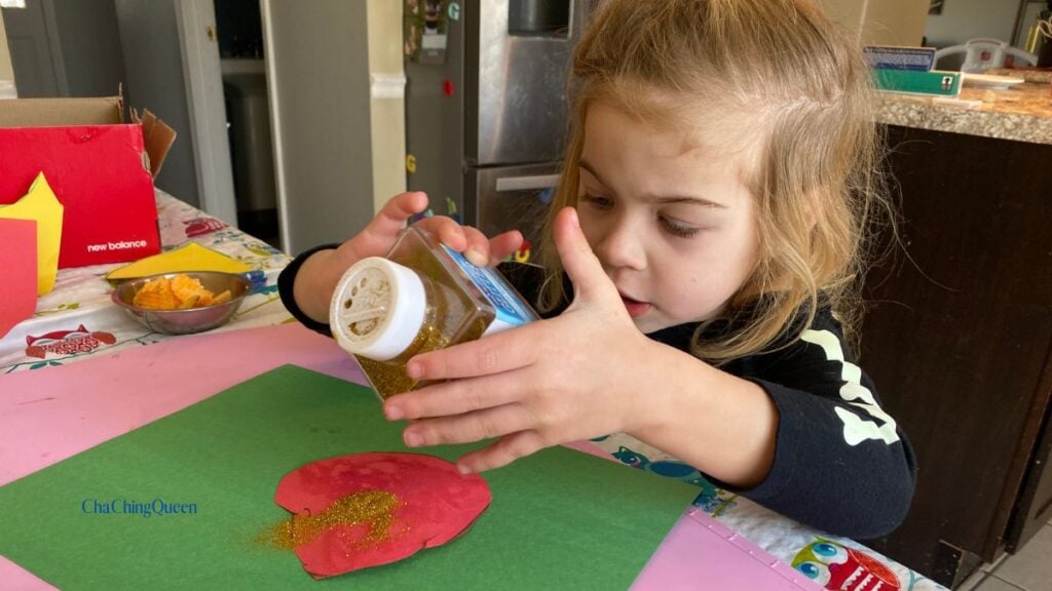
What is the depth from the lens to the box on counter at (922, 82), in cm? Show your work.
Edge pixels: (873, 81), (961, 84)
True span across the line of sight: about 16.0 cm
Span in the image = sqrt((961 - 873)^2 + (84 - 81)^2) = 88 px
Focal length: about 710 px
Depth = focal length * true span / span in the image = 710 * 16.0 / 88 = 129.1 cm
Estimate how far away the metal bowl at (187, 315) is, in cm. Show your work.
Edge pixels: (111, 298), (249, 289)
True span across the line of sight: about 14.4 cm
Span in the image = sqrt((249 - 111)^2 + (298 - 289)^2) = 138 px
Depth = focal length * true span / span in the image = 710 * 14.4 / 138 = 74.1 cm
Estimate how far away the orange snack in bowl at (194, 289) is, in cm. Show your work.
Edge pixels: (172, 293), (213, 293)
True span across the line of sight: about 4.5 cm
Span in the image = 213 - 172 = 41 px
Depth = focal length * true span / span in the image = 710 * 4.5 / 41 = 77.9 cm
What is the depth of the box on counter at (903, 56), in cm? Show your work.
Edge pixels: (865, 56), (935, 57)
True span across the line of sight: about 13.2 cm
Span in the image = sqrt((935 - 865)^2 + (57 - 56)^2) = 70 px
Depth = focal length * true span / span in the image = 710 * 13.2 / 70 = 133.9 cm
